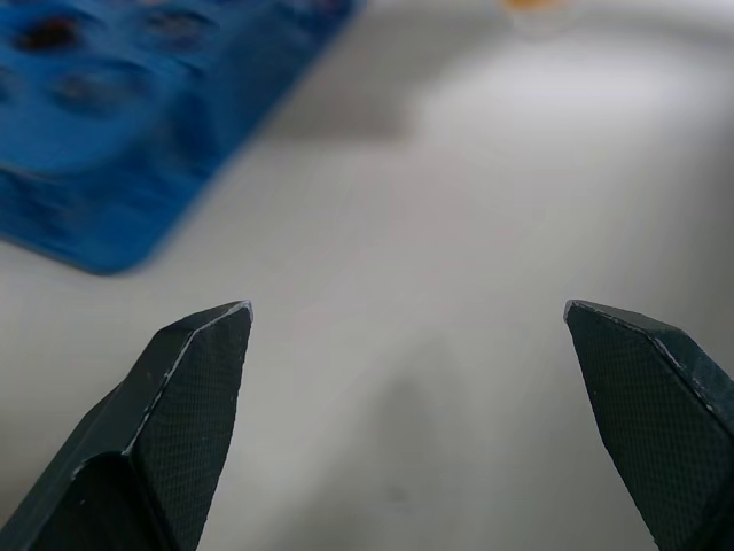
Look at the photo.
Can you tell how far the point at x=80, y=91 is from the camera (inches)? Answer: ~5.6 inches
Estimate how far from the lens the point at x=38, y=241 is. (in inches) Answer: ~5.9 inches
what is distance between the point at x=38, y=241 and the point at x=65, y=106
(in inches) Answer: ~1.8 inches
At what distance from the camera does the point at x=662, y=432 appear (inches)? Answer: ~2.7 inches
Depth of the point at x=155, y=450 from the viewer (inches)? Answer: ~2.3 inches
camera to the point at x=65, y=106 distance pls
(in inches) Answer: ~5.5 inches
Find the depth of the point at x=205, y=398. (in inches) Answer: ~2.9 inches
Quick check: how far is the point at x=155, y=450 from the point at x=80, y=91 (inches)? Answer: ~5.2 inches
